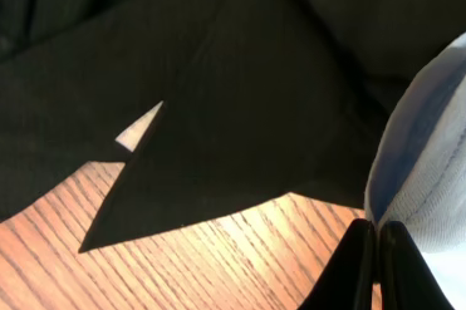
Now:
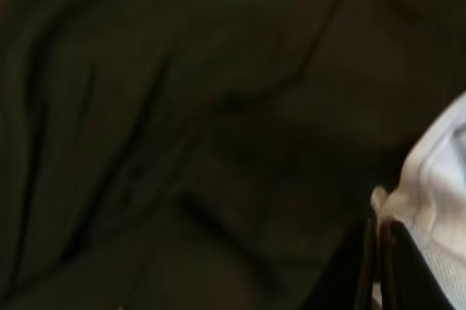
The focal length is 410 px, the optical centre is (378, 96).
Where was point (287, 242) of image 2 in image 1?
[399, 52]
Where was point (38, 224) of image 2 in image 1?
out of view
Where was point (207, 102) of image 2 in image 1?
out of view
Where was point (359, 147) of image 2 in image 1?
out of view
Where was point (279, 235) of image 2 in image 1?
[390, 38]
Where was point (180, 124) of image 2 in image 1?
out of view
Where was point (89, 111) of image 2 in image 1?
out of view
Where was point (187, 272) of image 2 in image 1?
[254, 64]
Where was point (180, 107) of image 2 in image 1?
out of view
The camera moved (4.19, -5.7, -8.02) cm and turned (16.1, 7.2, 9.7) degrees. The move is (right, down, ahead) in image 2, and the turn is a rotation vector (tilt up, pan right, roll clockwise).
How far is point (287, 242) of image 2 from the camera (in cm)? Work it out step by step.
Same point in image 1: (399, 52)
Lens distortion: small
Without the rotation = (399, 52) rotated by (-16.1, -7.2, -9.7) degrees = (349, 169)
Parallax in y = 169 - 242 = -73 px
Pixels from centre = 169 - 96 = 73 px
Depth = (focal length × move down - pixels from centre × move ahead) / parallax = (410 × (-5.7) - 73 × (-8.02)) / (-73) = (-2337 - (-585.46)) / (-73) = -1751.54 / (-73) = 24.0 cm
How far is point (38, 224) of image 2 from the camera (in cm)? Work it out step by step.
Same point in image 1: out of view, so can't triangulate
Depth by eye ≈ 21.7 cm
